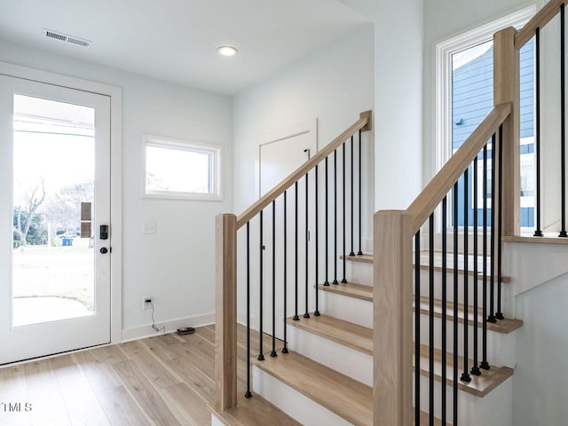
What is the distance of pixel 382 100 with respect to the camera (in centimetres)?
261

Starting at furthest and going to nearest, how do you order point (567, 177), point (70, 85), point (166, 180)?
point (166, 180), point (70, 85), point (567, 177)

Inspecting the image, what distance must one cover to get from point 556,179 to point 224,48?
2.69 meters

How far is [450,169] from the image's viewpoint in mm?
1249

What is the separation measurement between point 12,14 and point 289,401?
3.13 metres

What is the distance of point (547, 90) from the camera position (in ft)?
7.64

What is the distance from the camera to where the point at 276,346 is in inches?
116

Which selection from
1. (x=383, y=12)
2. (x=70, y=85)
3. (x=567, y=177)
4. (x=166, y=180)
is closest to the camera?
(x=567, y=177)

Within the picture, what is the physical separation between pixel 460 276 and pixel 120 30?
9.60 ft

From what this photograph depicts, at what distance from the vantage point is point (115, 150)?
332 cm

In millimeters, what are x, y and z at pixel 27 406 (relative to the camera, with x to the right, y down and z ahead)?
(-1644, 1239, 2211)

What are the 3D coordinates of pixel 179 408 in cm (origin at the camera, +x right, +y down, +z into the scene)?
(-66, 123, 217)

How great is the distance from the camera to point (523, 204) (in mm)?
2510

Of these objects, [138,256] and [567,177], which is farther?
[138,256]

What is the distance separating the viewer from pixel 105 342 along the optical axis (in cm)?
323

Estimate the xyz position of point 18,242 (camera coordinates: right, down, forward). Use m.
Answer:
(-2.21, 0.25, 2.86)

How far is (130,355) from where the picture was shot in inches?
118

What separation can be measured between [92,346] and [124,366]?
61 centimetres

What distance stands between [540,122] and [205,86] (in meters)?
3.11

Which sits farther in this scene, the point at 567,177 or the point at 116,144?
the point at 116,144

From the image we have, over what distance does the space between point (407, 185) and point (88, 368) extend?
9.65 ft

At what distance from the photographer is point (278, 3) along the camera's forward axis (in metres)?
2.35
